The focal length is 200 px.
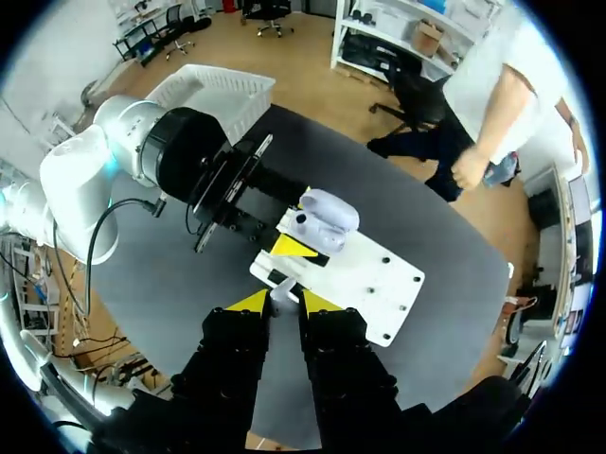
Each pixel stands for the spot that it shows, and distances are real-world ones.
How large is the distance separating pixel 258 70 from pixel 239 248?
1938 millimetres

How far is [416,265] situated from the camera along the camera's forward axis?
33.4 centimetres

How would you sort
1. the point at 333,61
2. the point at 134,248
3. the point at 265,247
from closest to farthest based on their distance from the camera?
the point at 265,247
the point at 134,248
the point at 333,61

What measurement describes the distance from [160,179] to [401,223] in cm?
39.3

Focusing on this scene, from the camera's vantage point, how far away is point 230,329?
0.066 metres

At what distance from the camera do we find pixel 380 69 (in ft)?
4.148

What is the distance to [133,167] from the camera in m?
0.159

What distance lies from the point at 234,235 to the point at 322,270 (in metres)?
0.168

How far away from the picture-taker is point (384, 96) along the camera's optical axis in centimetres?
142.0

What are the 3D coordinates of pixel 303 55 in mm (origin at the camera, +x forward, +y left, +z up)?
(1607, -123, 1780)

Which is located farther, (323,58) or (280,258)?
(323,58)

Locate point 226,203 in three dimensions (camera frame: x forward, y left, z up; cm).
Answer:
(17.4, 5.9, 1.5)

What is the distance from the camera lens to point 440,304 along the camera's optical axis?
1.016 ft

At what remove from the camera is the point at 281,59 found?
1.586 meters

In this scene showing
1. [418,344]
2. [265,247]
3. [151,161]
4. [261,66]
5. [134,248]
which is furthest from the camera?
[261,66]

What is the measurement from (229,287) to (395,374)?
37.8 cm

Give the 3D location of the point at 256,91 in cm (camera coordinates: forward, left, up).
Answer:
(41.1, 8.7, 31.7)

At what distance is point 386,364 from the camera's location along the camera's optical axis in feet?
0.930

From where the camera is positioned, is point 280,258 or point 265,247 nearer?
point 265,247

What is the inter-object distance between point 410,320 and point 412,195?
0.847 feet

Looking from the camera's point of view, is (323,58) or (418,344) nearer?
(418,344)

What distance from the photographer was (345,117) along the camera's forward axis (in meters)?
1.344

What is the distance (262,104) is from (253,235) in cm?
35.5
